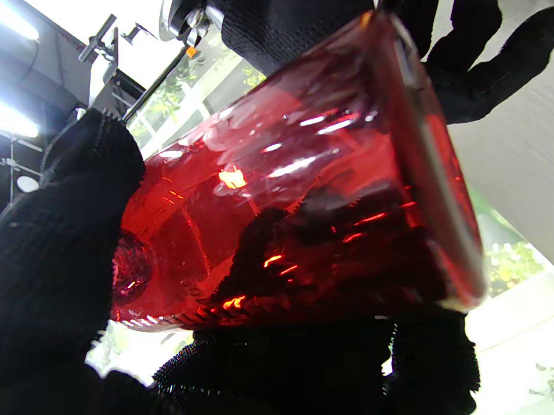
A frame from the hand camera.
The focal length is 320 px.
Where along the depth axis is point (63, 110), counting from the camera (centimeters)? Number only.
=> 337.4
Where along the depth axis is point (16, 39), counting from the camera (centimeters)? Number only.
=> 293.3
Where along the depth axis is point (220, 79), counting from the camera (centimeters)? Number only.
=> 89.0
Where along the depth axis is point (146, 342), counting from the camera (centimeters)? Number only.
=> 73.8
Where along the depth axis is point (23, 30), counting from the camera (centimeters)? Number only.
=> 301.8
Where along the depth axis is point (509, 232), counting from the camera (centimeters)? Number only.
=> 43.7
